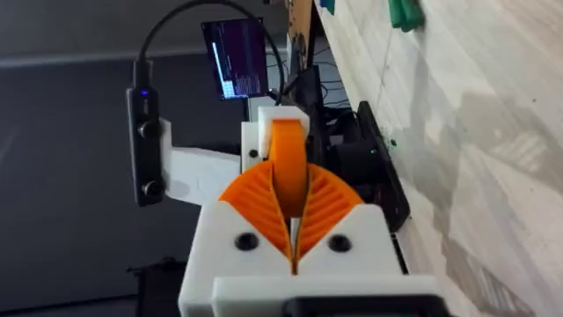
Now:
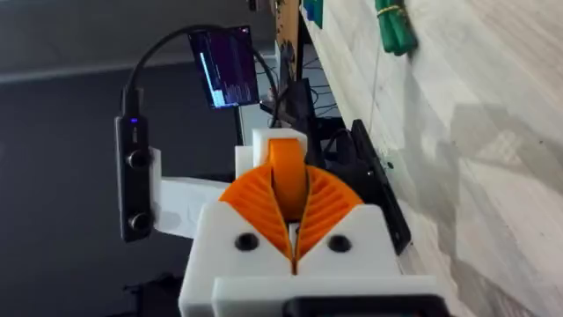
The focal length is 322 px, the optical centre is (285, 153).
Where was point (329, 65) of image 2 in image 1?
[339, 50]
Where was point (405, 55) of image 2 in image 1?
[412, 31]
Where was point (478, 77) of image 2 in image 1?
[481, 45]
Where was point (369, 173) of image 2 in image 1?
[372, 151]
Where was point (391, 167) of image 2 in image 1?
[395, 145]
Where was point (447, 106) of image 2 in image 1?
[450, 77]
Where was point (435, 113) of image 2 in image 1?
[438, 85]
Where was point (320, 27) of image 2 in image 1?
[332, 13]
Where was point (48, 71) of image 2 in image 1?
[63, 56]
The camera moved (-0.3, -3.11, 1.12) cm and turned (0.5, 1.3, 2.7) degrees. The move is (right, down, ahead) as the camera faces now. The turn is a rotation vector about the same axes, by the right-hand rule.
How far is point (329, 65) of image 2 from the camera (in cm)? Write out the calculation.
Match in image 1: (339, 50)
Lens distortion: small
With the camera's turn undone = (339, 50) rotated by (-0.5, -1.3, -2.7) degrees = (327, 51)
Parallax in y = 51 - 65 = -14 px
Pixels from centre = 51 - 153 = -102 px
Depth = (focal length * move down - pixels from centre * move ahead) / parallax = (322 * (-3.11) - (-102) * 1.12) / (-14) = (-1001.42 - (-114.24)) / (-14) = -887.18 / (-14) = 63.4 cm
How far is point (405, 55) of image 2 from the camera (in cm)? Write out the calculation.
Match in image 1: (412, 31)
Lens distortion: small
With the camera's turn undone = (412, 31) rotated by (-0.5, -1.3, -2.7) degrees = (398, 30)
Parallax in y = 30 - 55 = -25 px
Pixels from centre = 30 - 153 = -123 px
Depth = (focal length * move down - pixels from centre * move ahead) / parallax = (322 * (-3.11) - (-123) * 1.12) / (-25) = (-1001.42 - (-137.76)) / (-25) = -863.66 / (-25) = 34.5 cm
